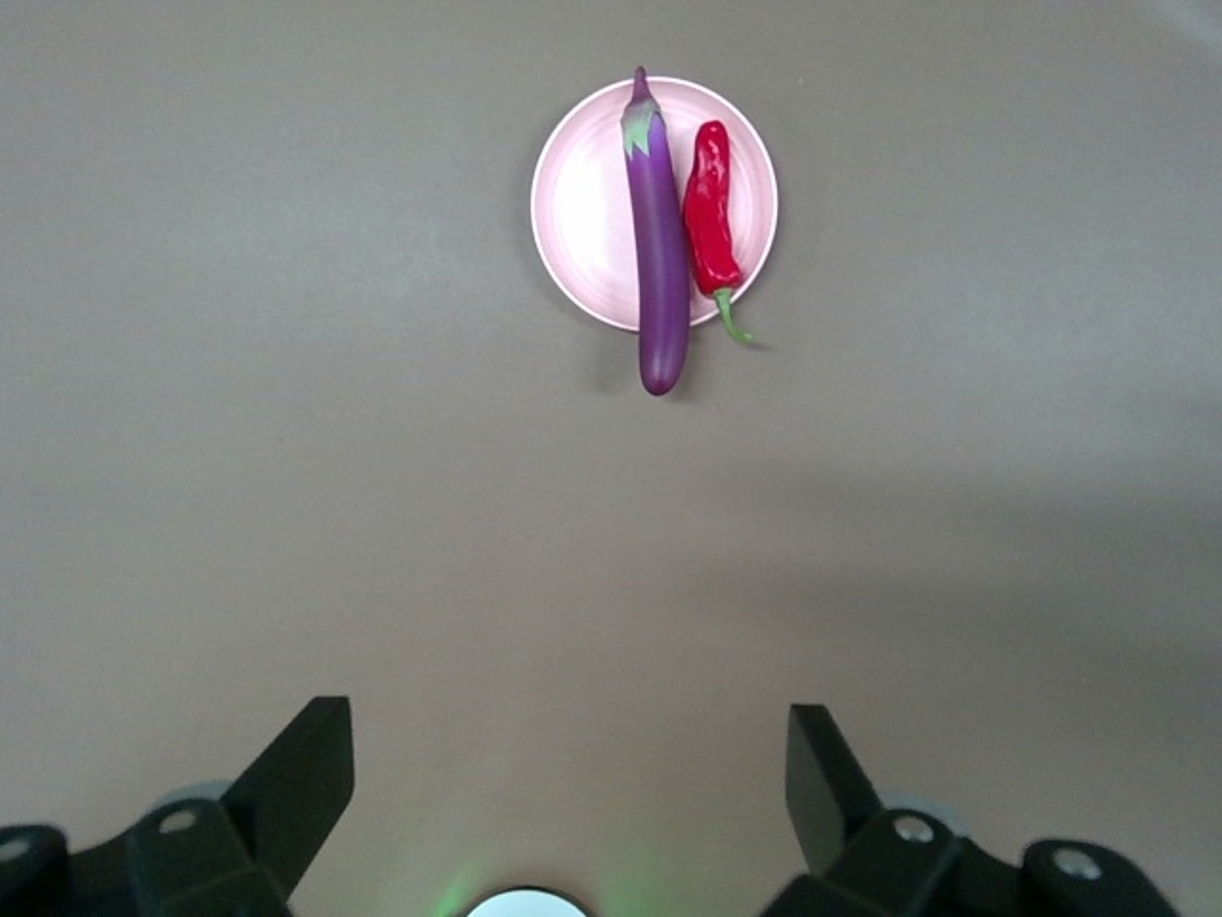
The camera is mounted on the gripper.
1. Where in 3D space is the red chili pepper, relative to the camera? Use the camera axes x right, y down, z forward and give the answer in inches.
2.8, -8.1, 22.6
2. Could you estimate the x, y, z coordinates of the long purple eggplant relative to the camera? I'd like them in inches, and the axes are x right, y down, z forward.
1.4, -5.7, 22.5
